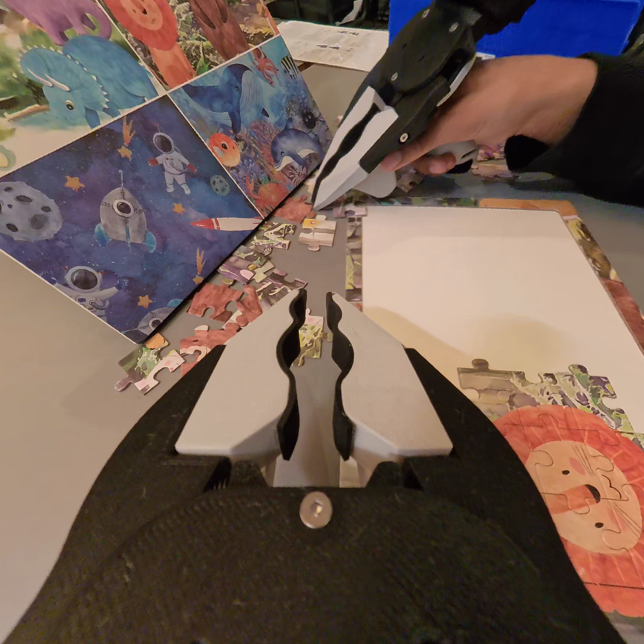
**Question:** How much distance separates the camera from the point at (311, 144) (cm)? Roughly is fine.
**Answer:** about 30 centimeters

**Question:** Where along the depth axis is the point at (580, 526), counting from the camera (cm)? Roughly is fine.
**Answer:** about 14 centimeters

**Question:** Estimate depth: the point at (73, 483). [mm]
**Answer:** about 153 millimeters

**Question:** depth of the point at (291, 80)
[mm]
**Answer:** about 285 millimeters

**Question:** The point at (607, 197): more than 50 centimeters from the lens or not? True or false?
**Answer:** false

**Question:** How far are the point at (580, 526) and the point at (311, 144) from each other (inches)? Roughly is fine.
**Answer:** about 14 inches

